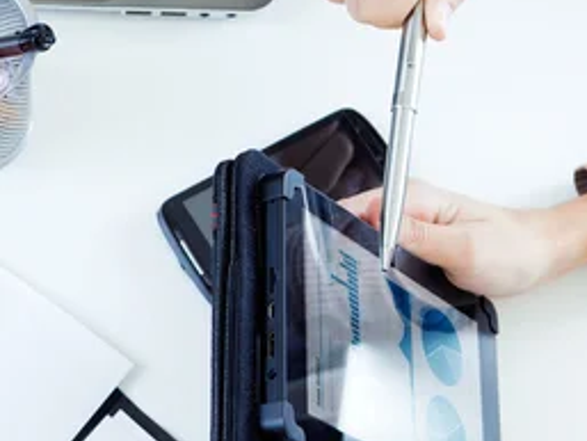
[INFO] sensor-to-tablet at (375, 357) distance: 99.4 cm
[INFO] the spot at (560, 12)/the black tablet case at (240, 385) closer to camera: The black tablet case at (240, 385)
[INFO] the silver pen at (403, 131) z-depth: 101.5 cm
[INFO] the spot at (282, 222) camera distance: 95.5 cm
